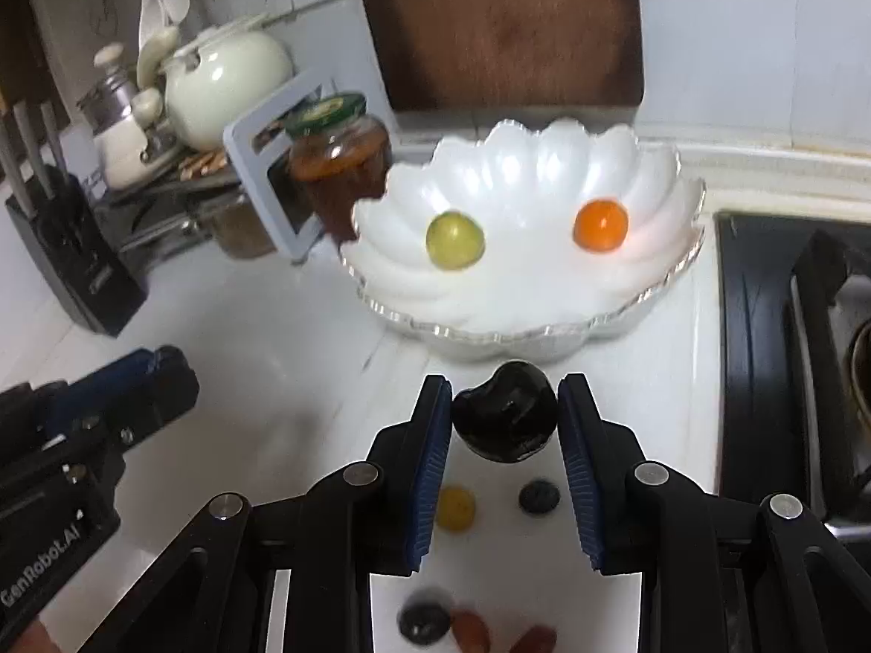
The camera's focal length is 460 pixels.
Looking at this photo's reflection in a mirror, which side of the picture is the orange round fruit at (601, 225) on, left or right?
left
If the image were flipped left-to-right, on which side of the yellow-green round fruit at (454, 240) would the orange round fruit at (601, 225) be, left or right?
left
